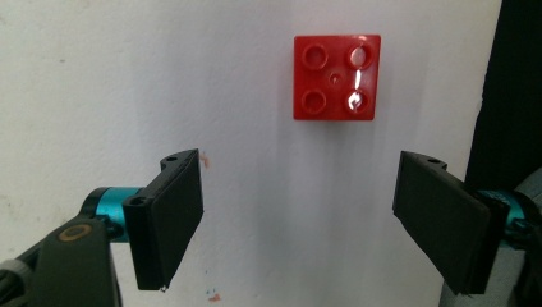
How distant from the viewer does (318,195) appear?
16.0 cm

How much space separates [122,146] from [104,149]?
0.01m

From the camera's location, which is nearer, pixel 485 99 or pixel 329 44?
pixel 329 44

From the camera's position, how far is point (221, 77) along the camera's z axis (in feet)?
0.49

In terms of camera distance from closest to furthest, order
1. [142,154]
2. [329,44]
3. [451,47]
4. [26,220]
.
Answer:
[329,44] < [451,47] < [142,154] < [26,220]

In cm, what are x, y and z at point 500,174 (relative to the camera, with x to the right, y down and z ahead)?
(12.2, 1.1, 14.7)

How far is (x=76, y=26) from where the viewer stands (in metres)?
0.15

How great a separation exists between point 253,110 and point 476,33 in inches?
4.50

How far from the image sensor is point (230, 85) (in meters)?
0.15

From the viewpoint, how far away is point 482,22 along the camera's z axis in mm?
130

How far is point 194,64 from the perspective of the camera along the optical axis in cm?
14.9

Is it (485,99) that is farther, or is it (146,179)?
(146,179)

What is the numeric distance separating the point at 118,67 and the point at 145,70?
0.052 ft

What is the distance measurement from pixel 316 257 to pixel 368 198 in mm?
49

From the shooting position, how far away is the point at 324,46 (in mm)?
97

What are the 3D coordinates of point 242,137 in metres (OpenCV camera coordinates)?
(-0.016, -0.009, 0.156)

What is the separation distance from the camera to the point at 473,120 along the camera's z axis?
0.14m

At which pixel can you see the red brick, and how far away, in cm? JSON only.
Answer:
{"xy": [338, 78], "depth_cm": 10.0}
